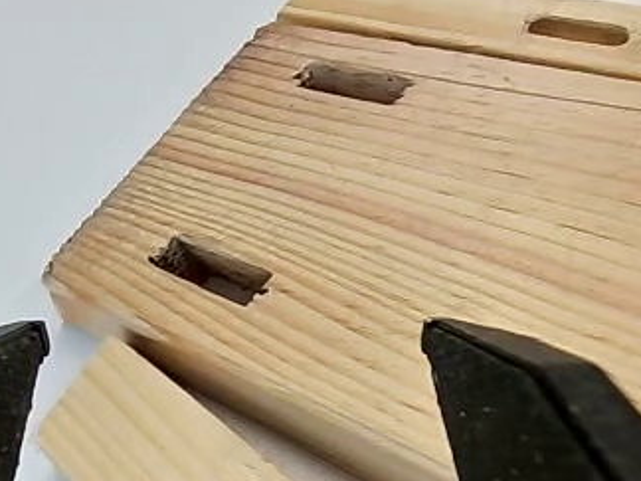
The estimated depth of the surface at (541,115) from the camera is 20 cm.
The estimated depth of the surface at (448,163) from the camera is 19 cm.
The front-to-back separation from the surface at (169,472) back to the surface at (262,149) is 7 cm.
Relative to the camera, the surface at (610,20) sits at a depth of 23 cm.
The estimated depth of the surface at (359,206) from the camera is 18 cm.
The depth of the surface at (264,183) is 19 cm.
